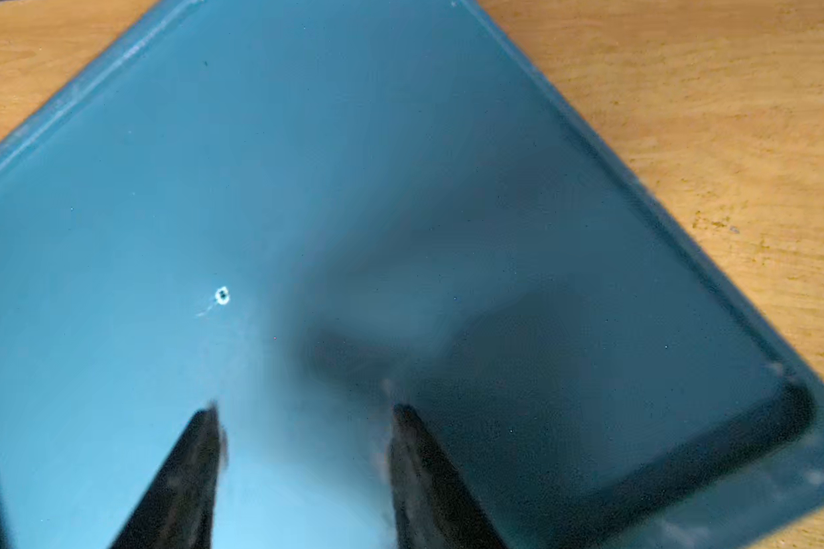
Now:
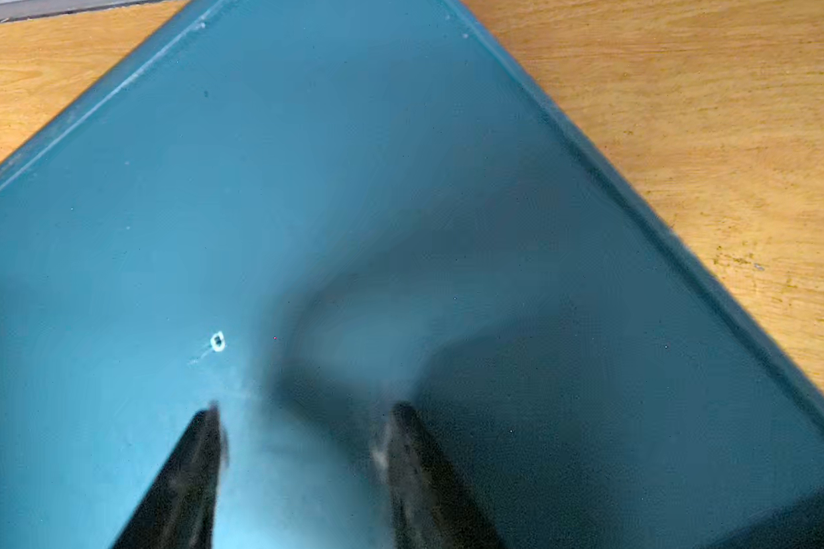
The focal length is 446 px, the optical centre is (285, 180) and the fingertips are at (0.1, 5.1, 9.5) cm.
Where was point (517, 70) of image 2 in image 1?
[508, 43]
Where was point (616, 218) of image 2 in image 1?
[602, 186]
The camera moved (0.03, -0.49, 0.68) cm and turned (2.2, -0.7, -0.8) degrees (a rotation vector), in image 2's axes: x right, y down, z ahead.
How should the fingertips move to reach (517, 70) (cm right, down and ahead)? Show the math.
Same point in image 1: (508, 43)
Lens distortion: small, but non-square pixels can throw off triangulation
Estimated depth ≈ 10.4 cm
Right of the camera ≈ 5.4 cm
Down from the camera ≈ -2.4 cm
From the fingertips = (right, down, depth) − fingertips = (5.4, -2.4, 10.4) − (0.1, 5.1, 9.5) = (5.3, -7.5, 0.9) cm
Between the fingers? no
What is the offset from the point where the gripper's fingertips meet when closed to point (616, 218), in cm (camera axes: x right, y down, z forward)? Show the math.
Same point in image 1: (602, 186)
Lens distortion: small, but non-square pixels can throw off triangulation
Estimated depth ≈ 9.3 cm
Right of the camera = (x − centre x) × depth ÷ focal length = (616 − 285) × 9.3 ÷ 446 = 6.9 cm
Down from the camera = (y − centre y) × depth ÷ focal length = (218 − 180) × 9.3 ÷ 446 = 0.8 cm
From the fingertips = (right, down, depth) − fingertips = (6.9, 0.8, 9.3) − (0.1, 5.1, 9.5) = (6.8, -4.3, -0.2) cm
Between the fingers? no
